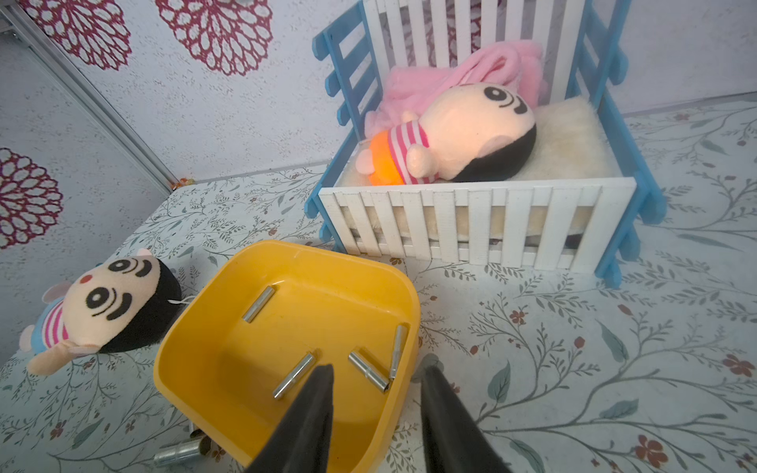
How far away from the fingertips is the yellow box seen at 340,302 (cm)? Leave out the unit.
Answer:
22.3
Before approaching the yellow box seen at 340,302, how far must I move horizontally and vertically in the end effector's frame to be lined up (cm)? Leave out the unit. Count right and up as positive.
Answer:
[-4.2, -12.2]
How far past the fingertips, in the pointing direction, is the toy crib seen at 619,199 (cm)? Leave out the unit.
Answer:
12.6
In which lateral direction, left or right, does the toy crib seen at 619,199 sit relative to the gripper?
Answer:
right
